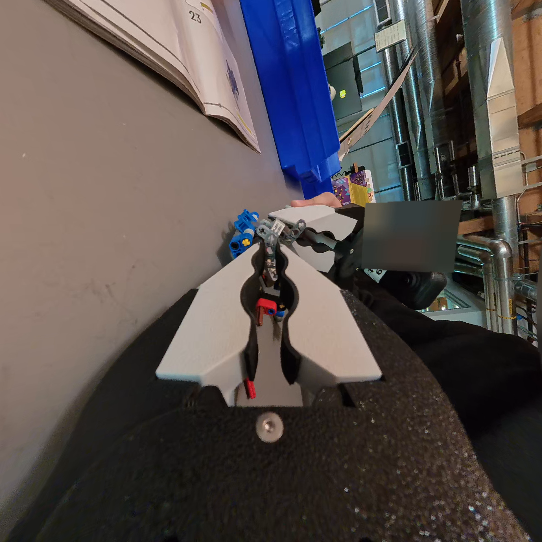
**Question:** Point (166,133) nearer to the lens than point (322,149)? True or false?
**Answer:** true

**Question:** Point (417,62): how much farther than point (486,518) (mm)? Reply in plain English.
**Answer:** Taking point (486,518) as the reference, point (417,62) is farther away by 4455 millimeters.

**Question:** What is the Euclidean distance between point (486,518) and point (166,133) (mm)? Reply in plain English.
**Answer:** The 3D distance between point (486,518) and point (166,133) comes to 183 millimeters.

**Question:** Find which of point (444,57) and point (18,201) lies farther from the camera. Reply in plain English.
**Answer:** Between point (18,201) and point (444,57), the one that lies farther from the camera is point (444,57).

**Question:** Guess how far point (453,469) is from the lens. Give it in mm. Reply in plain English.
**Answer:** From the viewpoint of this photo, point (453,469) is 47 millimeters away.

